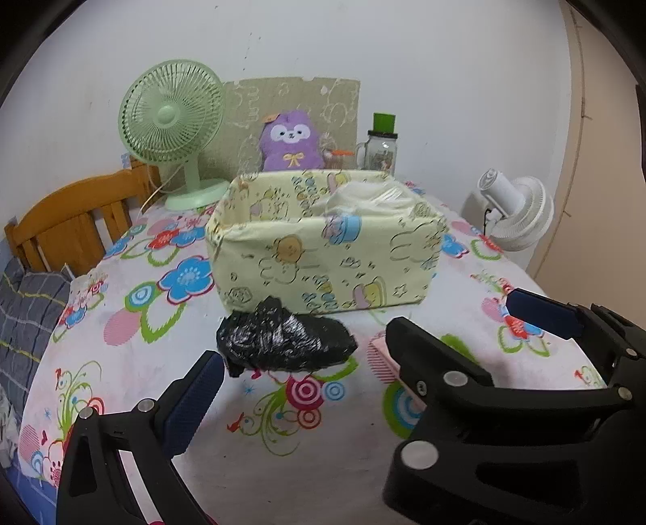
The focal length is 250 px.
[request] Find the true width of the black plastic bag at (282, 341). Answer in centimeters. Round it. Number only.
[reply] 5
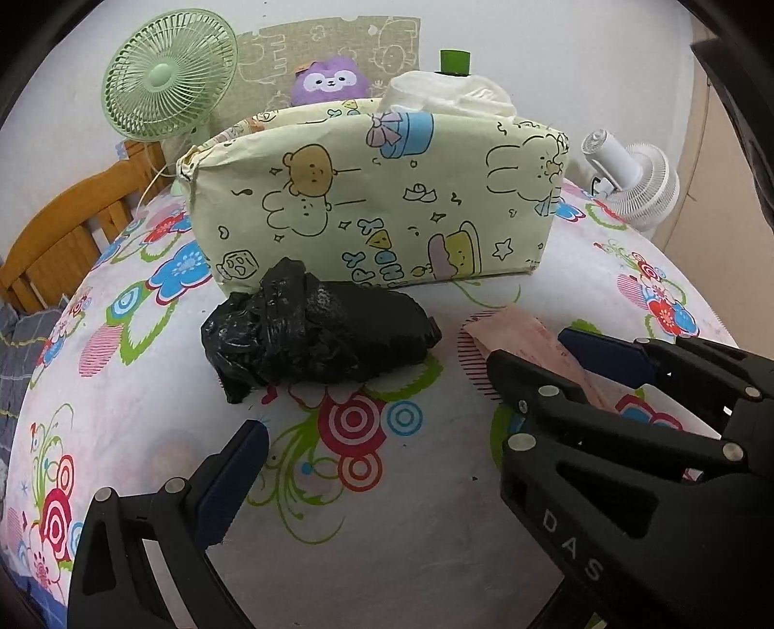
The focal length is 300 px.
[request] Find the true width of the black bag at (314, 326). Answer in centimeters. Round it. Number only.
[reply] 5
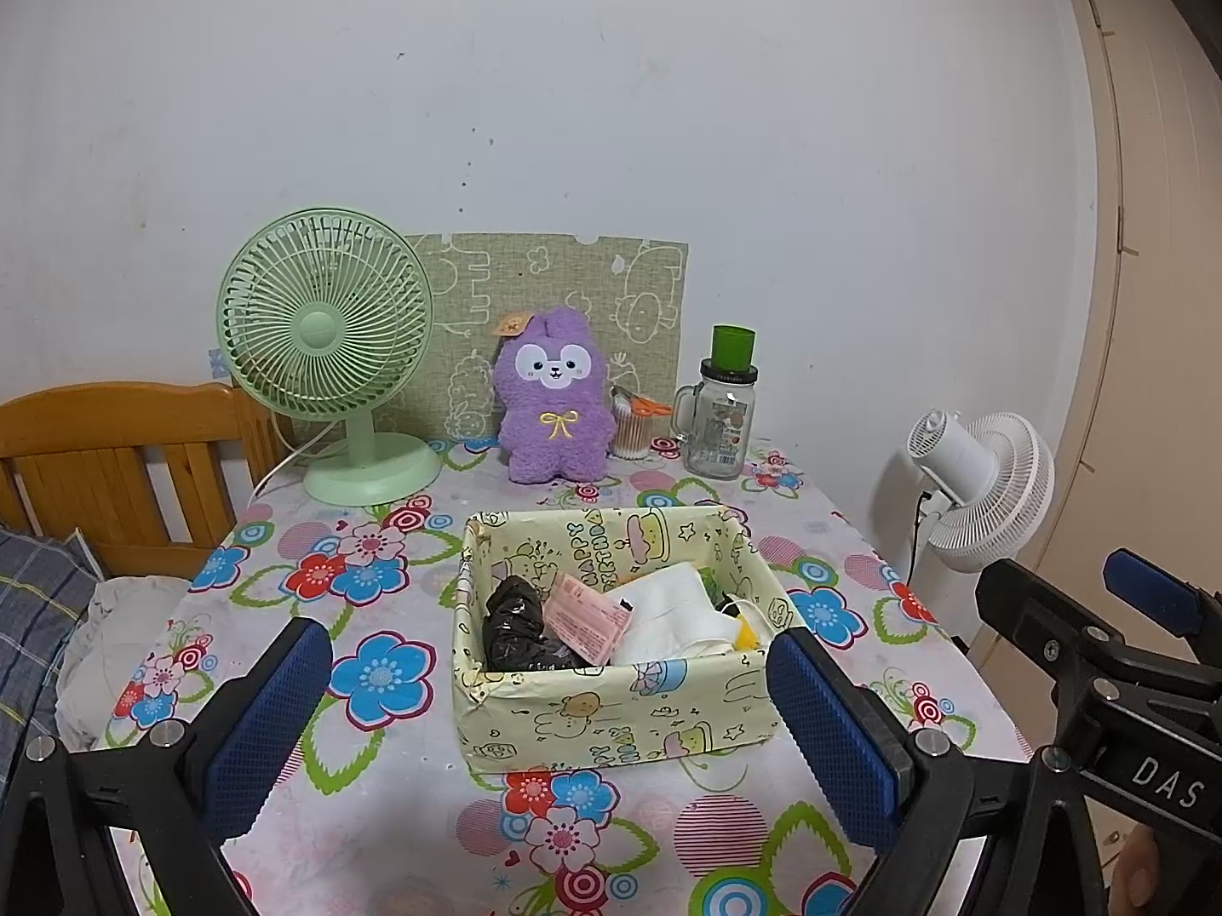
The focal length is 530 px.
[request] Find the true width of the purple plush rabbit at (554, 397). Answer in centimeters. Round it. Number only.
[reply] 13
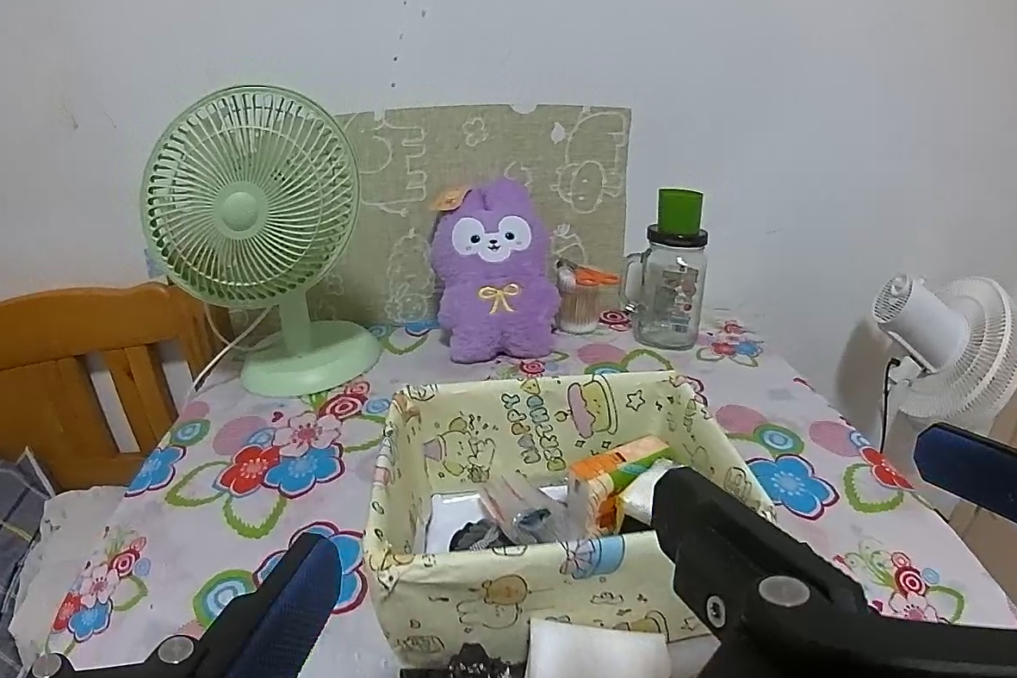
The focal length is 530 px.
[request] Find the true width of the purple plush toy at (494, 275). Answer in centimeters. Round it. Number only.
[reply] 14
